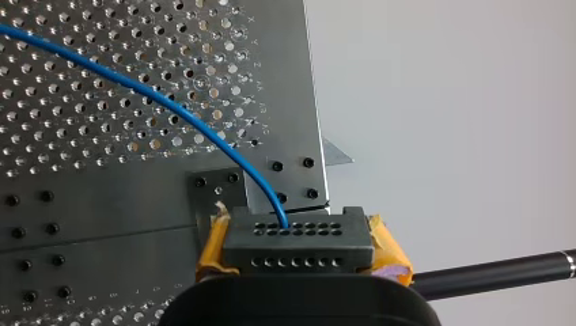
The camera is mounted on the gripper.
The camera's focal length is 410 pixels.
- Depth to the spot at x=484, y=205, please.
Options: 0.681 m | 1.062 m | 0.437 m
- 0.437 m
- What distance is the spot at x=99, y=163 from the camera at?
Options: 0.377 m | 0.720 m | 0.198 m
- 0.377 m
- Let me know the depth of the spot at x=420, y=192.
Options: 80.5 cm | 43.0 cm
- 43.0 cm
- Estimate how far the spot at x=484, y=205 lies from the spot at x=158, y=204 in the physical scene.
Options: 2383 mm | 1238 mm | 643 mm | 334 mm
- 334 mm
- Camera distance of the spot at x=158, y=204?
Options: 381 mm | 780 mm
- 381 mm
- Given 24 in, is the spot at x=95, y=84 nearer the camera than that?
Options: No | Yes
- Yes
